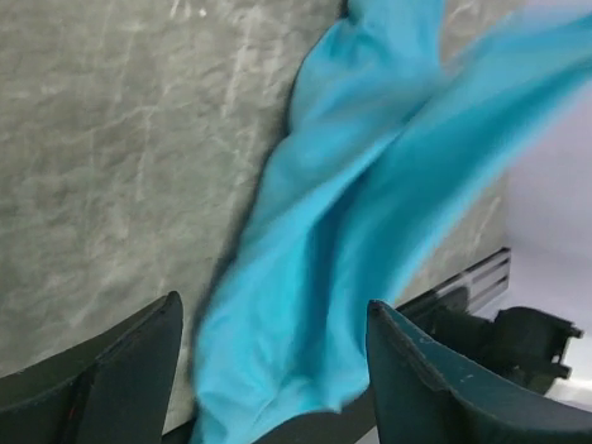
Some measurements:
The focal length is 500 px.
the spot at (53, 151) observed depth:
23.4cm
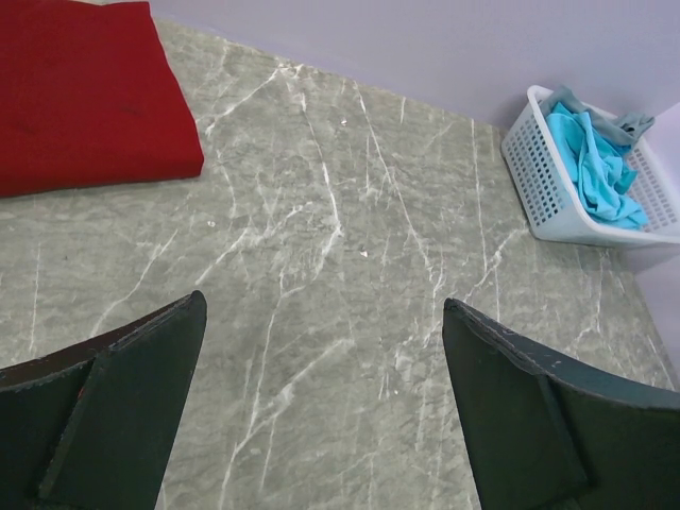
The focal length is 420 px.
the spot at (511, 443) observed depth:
9.0cm
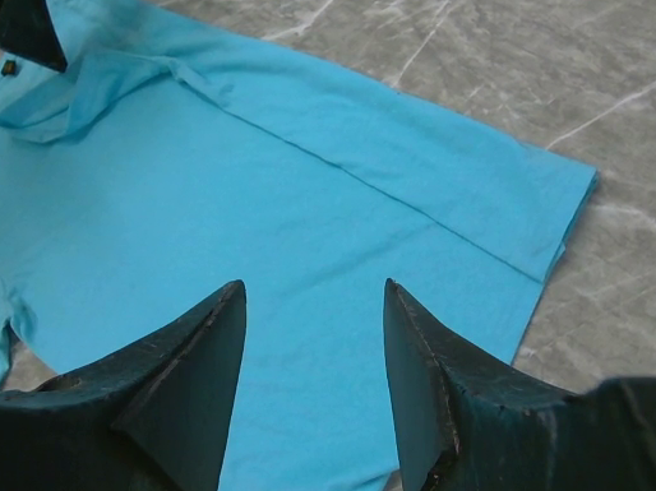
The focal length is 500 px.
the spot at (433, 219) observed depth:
38.1cm
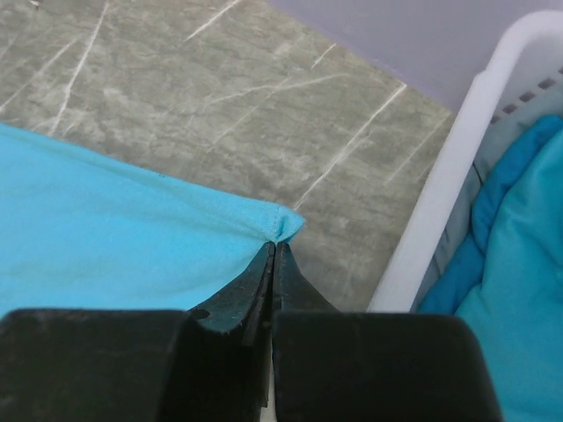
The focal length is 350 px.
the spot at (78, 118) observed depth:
24.4cm
